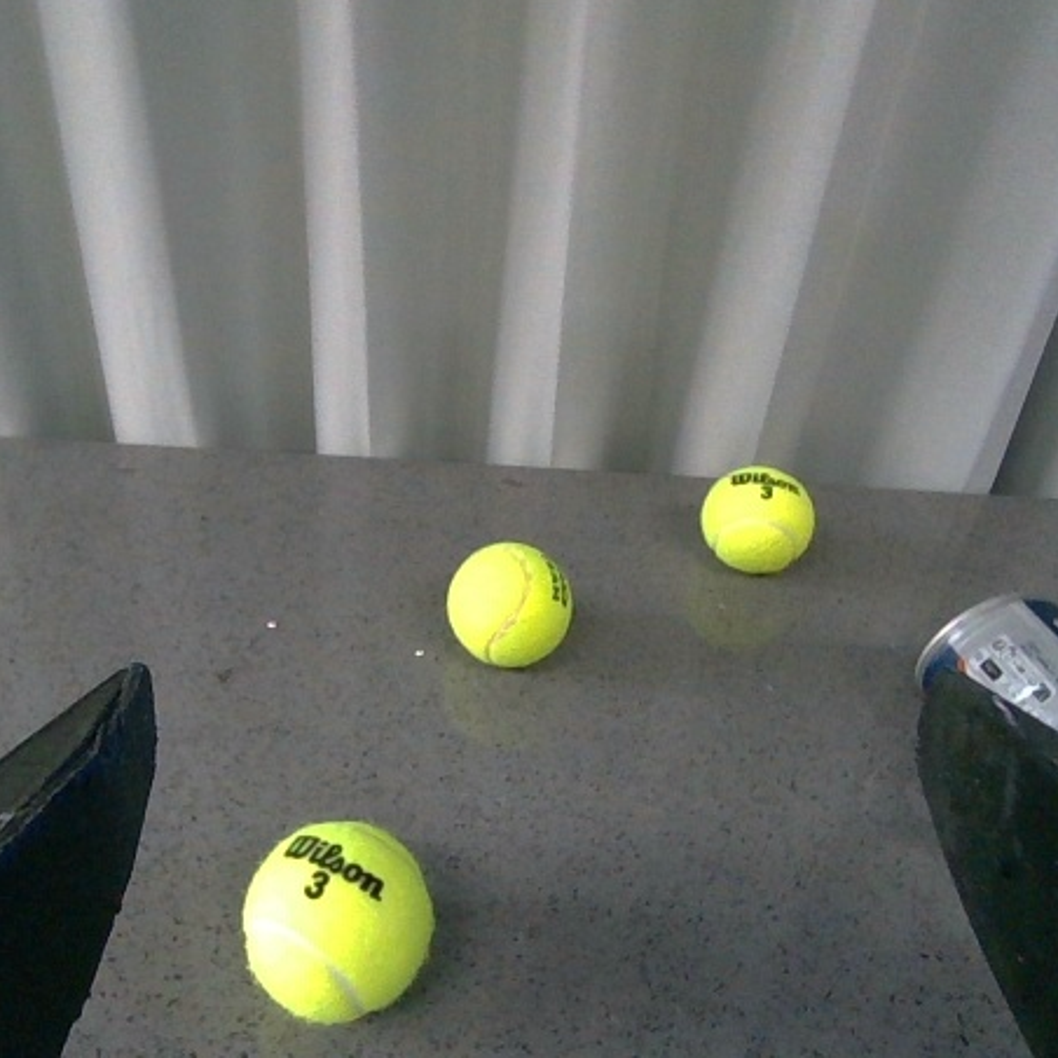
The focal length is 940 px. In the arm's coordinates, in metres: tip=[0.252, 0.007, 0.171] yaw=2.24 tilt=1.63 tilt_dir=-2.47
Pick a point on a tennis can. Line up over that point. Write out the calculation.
Tennis can: pixel (1026, 658)
Where the gripper would land: below the picture
Error right in the picture ≈ 0.214 m
Error up in the picture ≈ 0.208 m
Picture right, in the arm's axes = (cos(yaw), sin(yaw)) = (cos(2.24), sin(2.24)) = (-0.620, 0.784)
Picture up, in the arm's axes = (-sin(yaw), cos(yaw)) = (-0.784, -0.620)
Move = error right × picture right + error up × picture up = 0.214 × (-0.620, 0.784) + 0.208 × (-0.784, -0.620) = (-0.296, 0.039) m
Goal = tip + move = (0.252, 0.007) + (-0.296, 0.039) = (-0.044, 0.046) m
Length of the move = √((-0.296)² + 0.039²) = 0.299 m
Already lined up (within 0.02 m)? 0.299 ≥ 0.02, so no
